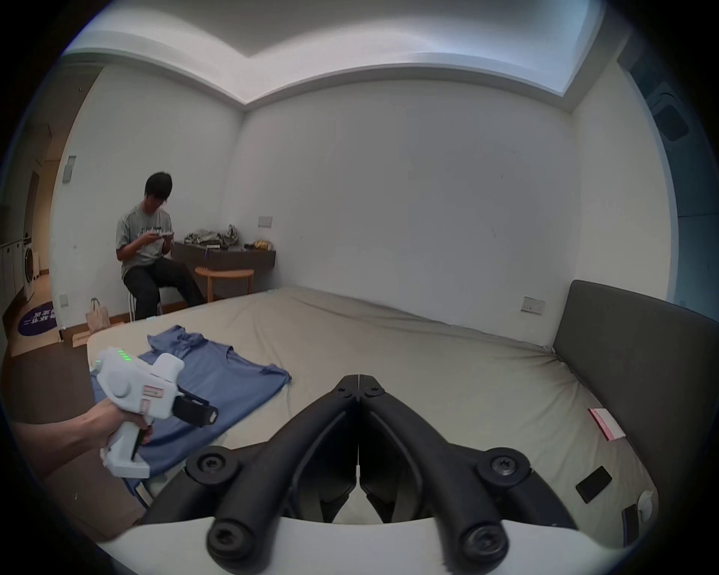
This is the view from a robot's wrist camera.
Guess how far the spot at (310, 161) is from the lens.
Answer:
Approximately 151.3 cm.
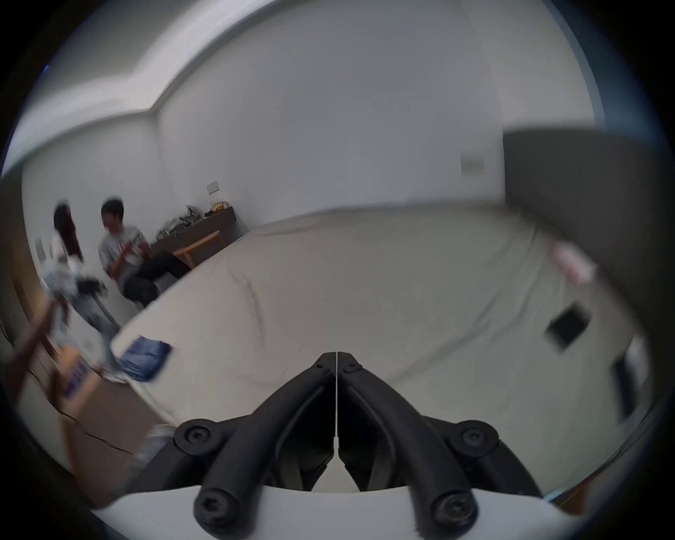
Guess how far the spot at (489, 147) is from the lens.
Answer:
Approximately 89.0 cm.
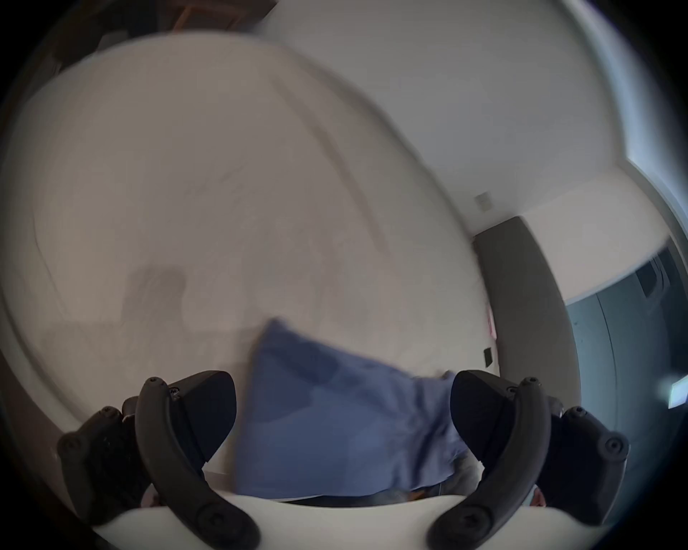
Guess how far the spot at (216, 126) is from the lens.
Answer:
Approximately 19.1 cm.
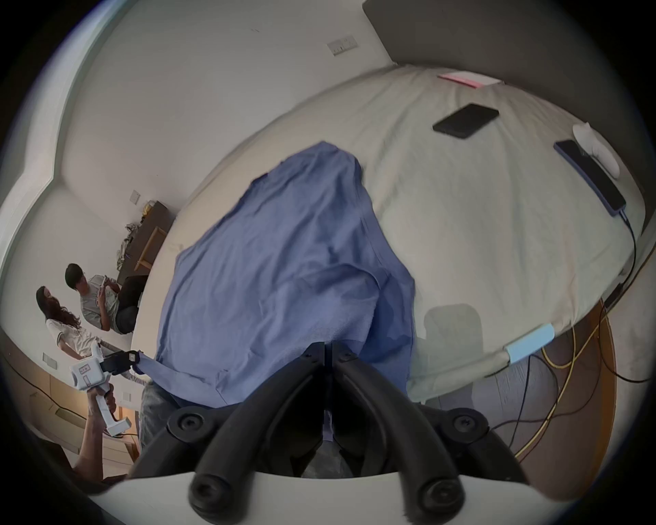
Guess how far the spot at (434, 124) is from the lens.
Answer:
Approximately 27.0 cm.
